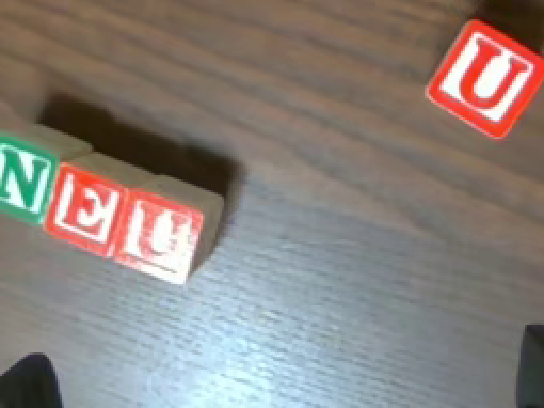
Q: Tell me the width of the red-framed cube at (x=489, y=77) in the real world. Reply in plain English.
A: It measures about 3.1 centimetres.
Q: Checking: how far is the red-framed cube at (x=489, y=77) from my camera right now? Reply in plain English.
A: Approximately 22.8 centimetres.
